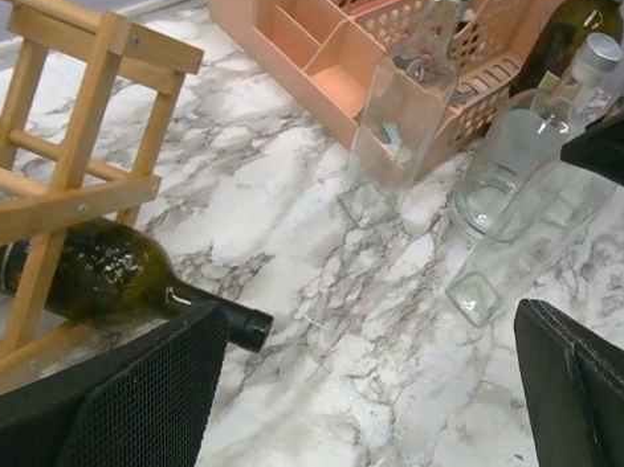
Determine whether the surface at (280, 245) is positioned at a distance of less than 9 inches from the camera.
No

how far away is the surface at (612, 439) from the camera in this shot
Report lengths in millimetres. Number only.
82

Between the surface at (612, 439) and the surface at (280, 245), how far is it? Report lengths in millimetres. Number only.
480

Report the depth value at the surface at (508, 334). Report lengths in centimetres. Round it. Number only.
54

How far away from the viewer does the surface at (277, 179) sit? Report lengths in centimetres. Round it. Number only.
60

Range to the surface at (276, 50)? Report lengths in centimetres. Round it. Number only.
65

